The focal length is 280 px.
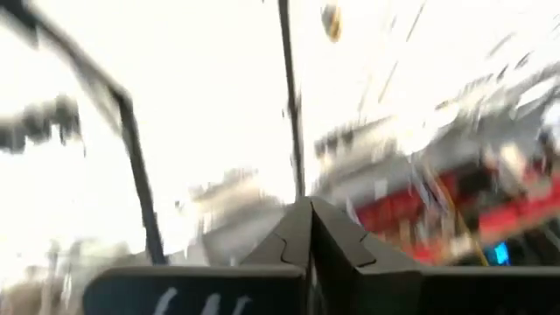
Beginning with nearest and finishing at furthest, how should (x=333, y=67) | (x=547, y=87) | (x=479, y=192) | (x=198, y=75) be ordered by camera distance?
(x=198, y=75) < (x=333, y=67) < (x=547, y=87) < (x=479, y=192)

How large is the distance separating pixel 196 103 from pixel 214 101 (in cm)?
15.1

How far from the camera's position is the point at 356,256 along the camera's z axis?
61mm

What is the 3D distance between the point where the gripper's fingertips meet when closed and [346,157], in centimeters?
423.7

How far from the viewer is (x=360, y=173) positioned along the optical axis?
428.4cm

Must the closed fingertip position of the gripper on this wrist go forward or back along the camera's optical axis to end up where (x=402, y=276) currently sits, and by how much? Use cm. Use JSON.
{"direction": "back", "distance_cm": 6.9}

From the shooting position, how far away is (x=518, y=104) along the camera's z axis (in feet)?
11.90

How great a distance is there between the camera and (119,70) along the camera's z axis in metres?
1.87

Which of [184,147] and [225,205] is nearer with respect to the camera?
[184,147]

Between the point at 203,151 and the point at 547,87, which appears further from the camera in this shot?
the point at 547,87

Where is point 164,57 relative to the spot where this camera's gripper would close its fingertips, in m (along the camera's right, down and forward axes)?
(-0.776, -0.694, 1.748)

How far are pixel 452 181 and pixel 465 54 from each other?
1.87 meters

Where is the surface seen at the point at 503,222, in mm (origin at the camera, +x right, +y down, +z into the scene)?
(1928, 546, 2425)

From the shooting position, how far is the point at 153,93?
2.12 metres

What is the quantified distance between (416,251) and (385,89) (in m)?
1.83

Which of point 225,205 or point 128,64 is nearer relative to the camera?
point 128,64

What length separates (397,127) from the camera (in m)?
4.09

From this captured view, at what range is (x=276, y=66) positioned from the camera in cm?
212.5

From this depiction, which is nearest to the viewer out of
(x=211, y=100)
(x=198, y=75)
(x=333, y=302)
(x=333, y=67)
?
(x=333, y=302)

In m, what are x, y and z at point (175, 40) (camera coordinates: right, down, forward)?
(-0.664, -0.748, 1.769)

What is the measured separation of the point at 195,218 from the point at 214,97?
250.9 cm

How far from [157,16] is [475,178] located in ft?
14.40

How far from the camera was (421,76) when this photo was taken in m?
3.20

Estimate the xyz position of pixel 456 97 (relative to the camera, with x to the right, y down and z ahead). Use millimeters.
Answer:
(2254, -798, 3608)

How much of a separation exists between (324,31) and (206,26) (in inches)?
43.03

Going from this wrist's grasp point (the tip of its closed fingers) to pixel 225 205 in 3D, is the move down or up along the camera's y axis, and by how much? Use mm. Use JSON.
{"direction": "down", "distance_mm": 646}

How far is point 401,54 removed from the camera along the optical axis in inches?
112.97
